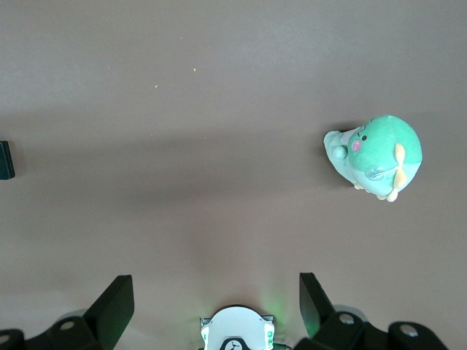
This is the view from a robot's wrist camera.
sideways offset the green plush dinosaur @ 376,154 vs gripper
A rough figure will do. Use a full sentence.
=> Seen from the wrist camera, the green plush dinosaur @ 376,154 is offset from the fingertips by 22 centimeters to the right.
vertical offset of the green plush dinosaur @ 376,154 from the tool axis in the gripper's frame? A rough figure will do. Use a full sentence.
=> Viewed through the wrist-mounted camera, the green plush dinosaur @ 376,154 is displaced vertically from the gripper's boresight by 6 centimeters up.
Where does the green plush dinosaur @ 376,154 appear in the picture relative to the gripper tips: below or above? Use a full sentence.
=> The green plush dinosaur @ 376,154 appears above the gripper tips in the picture.
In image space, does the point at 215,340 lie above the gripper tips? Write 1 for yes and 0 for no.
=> 0.
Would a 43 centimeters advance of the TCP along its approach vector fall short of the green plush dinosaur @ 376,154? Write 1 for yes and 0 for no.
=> 0
